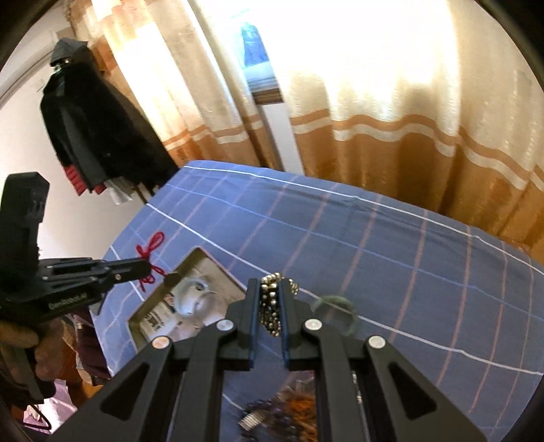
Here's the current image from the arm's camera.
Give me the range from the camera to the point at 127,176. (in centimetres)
90.7cm
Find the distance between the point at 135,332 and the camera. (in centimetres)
28.1cm
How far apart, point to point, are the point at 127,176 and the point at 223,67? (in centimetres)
73.9cm
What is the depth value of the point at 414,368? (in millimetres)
47mm
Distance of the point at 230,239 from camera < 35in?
Yes
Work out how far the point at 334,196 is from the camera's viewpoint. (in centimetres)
35.3cm
